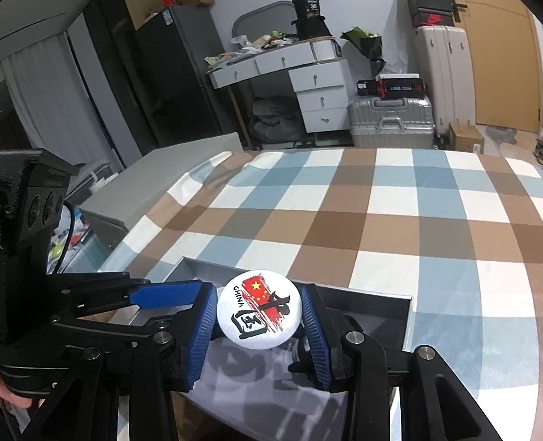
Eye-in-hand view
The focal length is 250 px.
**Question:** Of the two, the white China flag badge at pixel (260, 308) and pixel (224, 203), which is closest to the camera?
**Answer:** Looks like the white China flag badge at pixel (260, 308).

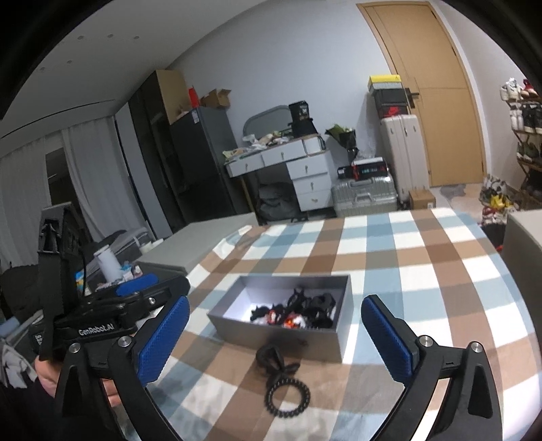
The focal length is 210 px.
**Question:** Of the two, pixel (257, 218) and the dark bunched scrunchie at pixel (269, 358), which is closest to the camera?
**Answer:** Looks like the dark bunched scrunchie at pixel (269, 358).

